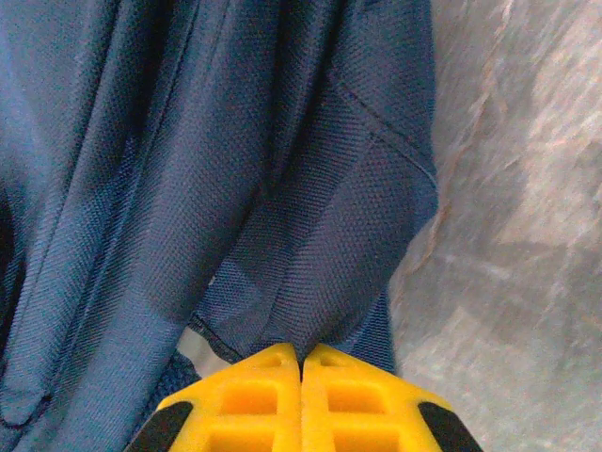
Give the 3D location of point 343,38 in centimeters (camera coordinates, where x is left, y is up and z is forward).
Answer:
(-0.9, 4.5, 8.8)

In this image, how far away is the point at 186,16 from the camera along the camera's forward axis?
0.300ft

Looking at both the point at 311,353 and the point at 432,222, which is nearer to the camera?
the point at 311,353

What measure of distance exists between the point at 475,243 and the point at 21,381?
5.81 inches

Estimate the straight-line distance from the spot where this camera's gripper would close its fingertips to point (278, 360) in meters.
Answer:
0.015

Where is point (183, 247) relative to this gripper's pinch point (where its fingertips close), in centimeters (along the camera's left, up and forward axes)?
(3.1, 2.9, 0.1)

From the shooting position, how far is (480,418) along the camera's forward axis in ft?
0.397

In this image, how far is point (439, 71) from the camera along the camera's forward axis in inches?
4.71

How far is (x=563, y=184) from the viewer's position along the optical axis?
3.97 inches

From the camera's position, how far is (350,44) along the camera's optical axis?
0.288 feet

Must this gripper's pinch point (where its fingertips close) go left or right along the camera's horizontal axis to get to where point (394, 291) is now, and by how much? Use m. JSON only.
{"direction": "right", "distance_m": 0.033}

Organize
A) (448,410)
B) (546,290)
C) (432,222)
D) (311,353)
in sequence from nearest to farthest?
1. (448,410)
2. (311,353)
3. (546,290)
4. (432,222)

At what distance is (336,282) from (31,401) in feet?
0.349

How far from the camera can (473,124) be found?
114 mm

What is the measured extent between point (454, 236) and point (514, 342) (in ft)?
0.120

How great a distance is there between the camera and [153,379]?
0.371ft

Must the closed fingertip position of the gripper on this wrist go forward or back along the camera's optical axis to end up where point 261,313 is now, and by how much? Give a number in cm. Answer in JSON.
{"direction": "forward", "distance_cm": 2.4}

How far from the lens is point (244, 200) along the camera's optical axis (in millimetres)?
96

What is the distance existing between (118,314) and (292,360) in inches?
2.33

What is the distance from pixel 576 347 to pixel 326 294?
0.243ft

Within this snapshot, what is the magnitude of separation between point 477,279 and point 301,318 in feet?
0.207

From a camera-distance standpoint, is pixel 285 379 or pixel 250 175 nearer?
pixel 285 379

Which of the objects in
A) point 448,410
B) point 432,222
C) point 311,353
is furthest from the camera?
point 432,222

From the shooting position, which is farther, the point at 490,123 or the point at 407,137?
the point at 490,123

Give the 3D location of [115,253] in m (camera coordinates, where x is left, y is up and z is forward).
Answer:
(0.056, -0.009, 0.109)

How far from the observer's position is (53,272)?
103 millimetres

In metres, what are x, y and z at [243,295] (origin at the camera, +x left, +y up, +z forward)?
(0.020, -0.024, 0.121)
